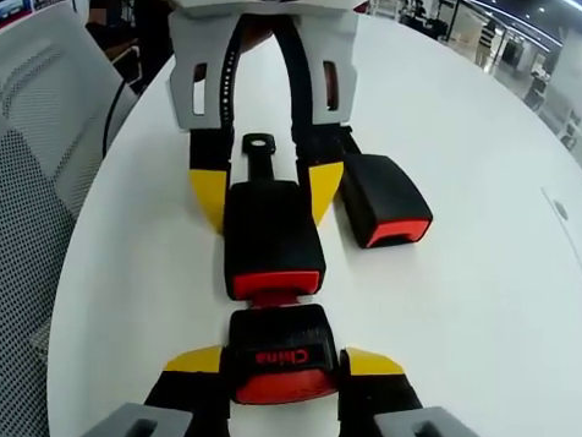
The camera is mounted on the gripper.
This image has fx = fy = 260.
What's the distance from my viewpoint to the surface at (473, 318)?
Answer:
It's roughly 0.146 meters from the lens.
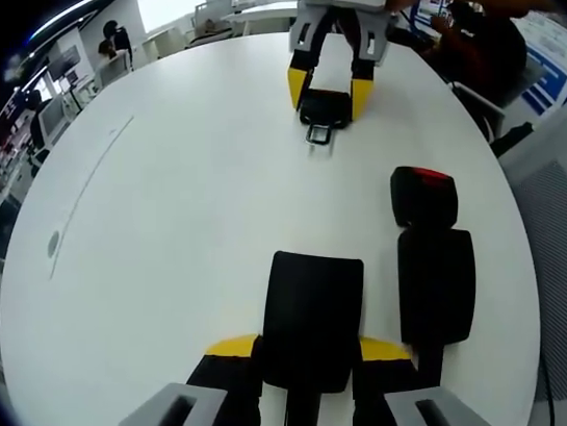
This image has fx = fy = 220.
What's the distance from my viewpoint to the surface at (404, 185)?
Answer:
It's roughly 0.138 meters from the lens.
